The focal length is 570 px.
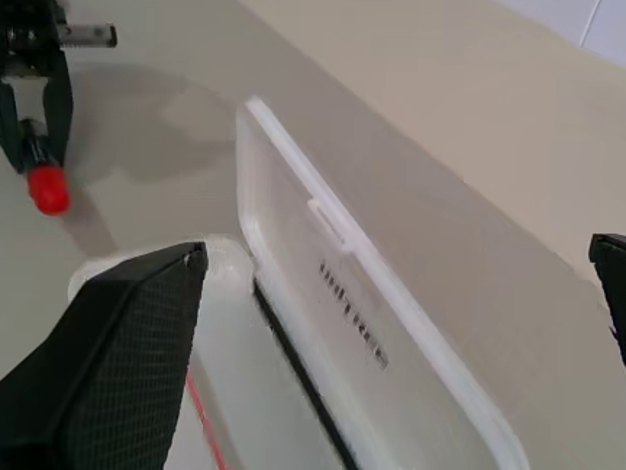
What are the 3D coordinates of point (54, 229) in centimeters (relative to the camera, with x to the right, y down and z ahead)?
(-14.2, -0.3, 32.5)

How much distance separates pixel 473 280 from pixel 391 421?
140mm

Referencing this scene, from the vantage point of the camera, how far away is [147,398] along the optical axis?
7.7cm

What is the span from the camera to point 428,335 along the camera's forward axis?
0.546ft

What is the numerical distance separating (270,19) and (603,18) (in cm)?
41.3

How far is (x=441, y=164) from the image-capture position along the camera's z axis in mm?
429

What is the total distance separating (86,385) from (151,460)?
20mm

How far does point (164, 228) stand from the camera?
336 millimetres

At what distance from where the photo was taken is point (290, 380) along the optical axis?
0.260m

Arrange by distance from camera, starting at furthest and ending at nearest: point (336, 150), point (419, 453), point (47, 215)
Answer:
point (336, 150) → point (47, 215) → point (419, 453)

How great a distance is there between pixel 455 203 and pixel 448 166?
4.9 cm

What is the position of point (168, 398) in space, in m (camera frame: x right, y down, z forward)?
(-0.020, 0.023, 0.084)

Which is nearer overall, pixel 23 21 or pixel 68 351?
pixel 68 351

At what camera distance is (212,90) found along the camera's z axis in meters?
0.469

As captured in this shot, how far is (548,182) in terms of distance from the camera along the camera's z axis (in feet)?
1.395

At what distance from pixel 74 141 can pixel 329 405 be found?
256mm

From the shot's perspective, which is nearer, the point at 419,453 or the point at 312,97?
the point at 419,453

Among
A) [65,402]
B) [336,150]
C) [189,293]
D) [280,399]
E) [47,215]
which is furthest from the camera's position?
[336,150]

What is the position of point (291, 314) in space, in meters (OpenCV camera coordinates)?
(-0.009, 0.036, 0.270)

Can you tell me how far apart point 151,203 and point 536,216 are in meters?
0.256

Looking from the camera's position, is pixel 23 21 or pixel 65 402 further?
pixel 23 21

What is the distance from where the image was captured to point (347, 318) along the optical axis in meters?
0.216

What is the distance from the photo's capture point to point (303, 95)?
0.487m
